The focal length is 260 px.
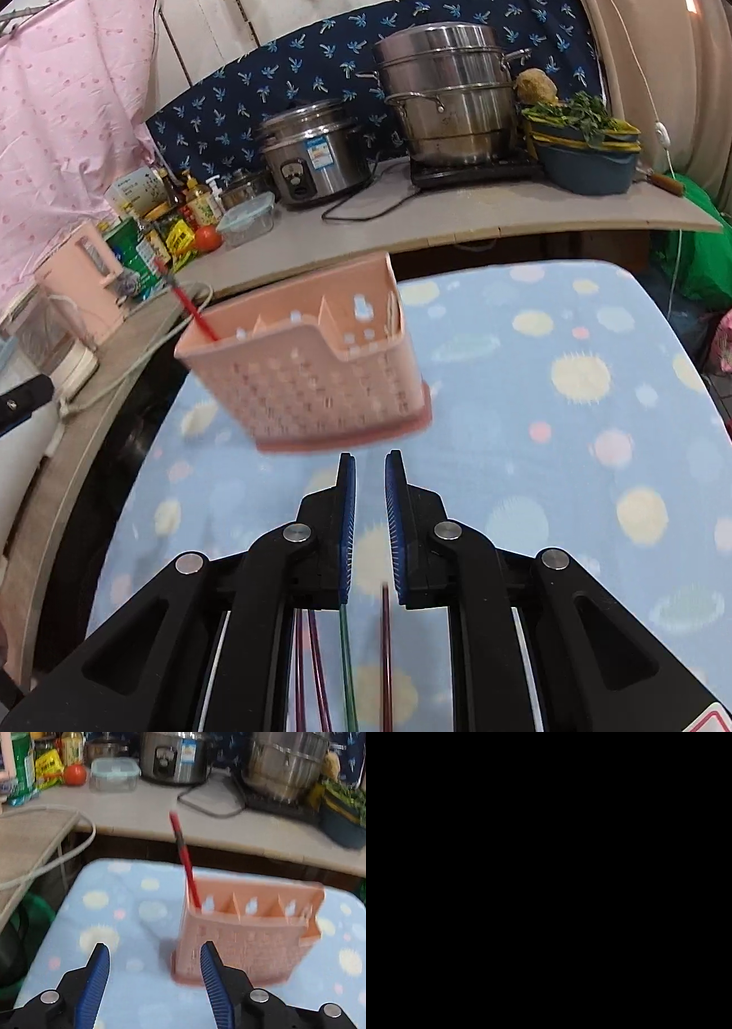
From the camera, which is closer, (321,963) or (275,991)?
(275,991)

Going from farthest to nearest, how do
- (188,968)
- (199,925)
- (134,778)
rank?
(134,778), (188,968), (199,925)

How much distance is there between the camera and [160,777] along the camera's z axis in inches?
30.21

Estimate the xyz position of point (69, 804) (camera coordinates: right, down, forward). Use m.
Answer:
(-0.307, -0.211, 0.625)

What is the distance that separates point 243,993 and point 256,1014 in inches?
0.42

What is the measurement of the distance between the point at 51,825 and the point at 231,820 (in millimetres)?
459

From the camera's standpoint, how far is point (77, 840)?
699mm

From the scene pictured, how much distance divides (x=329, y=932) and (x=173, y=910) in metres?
0.317

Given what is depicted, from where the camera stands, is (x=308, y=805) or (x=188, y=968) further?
(x=308, y=805)

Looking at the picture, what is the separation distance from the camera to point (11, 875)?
0.346 metres

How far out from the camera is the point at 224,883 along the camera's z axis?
11.63 inches

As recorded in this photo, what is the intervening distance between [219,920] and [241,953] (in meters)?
0.071

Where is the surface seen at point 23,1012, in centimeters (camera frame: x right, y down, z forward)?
(-4.8, 4.1, 5.9)

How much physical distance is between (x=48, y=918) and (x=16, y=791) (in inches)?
14.46

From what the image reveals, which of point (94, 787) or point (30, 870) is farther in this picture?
point (94, 787)

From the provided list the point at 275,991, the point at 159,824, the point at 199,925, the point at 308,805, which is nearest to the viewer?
the point at 199,925

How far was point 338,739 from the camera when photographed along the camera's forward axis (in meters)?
0.831

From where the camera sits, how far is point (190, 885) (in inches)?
11.08

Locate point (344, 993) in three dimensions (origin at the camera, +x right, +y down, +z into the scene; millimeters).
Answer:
(279, 186, 335)

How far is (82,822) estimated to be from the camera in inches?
21.59

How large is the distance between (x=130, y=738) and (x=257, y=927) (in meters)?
1.013

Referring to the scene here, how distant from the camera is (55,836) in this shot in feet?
1.478

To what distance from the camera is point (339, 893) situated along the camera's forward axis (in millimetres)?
553
